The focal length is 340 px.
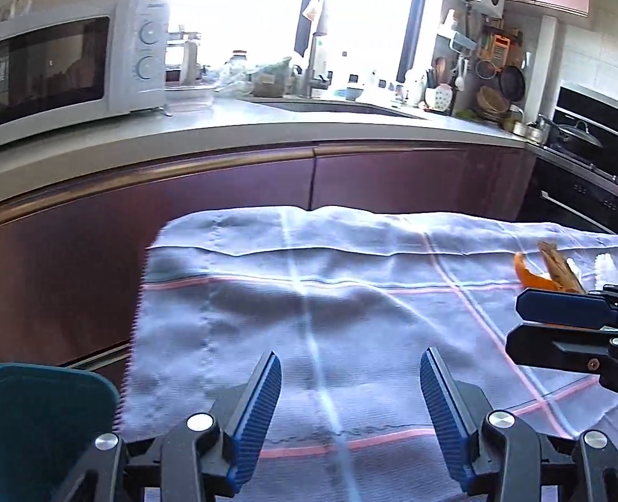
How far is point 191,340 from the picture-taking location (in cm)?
21.8

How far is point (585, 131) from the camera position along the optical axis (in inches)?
52.32

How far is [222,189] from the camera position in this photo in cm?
56.2

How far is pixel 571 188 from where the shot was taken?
1255mm

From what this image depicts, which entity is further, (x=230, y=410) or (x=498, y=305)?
(x=498, y=305)

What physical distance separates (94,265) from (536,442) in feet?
1.884

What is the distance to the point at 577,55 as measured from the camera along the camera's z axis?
1324mm

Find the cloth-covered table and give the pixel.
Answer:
(347,300)

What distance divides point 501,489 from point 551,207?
177.8 centimetres

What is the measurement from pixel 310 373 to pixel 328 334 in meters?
0.040

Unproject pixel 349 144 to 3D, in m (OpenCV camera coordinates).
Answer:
(0.084, -0.234, 0.704)

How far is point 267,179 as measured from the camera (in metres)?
0.611

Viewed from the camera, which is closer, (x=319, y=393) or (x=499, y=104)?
(x=319, y=393)

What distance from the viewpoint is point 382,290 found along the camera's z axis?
29.8cm

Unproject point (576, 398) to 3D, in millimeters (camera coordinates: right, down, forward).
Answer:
(219, 121, 189)

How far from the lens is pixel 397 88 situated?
1582 mm

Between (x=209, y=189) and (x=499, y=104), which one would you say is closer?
(x=209, y=189)

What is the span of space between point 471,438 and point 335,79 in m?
1.367

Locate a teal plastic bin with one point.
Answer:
(25,452)
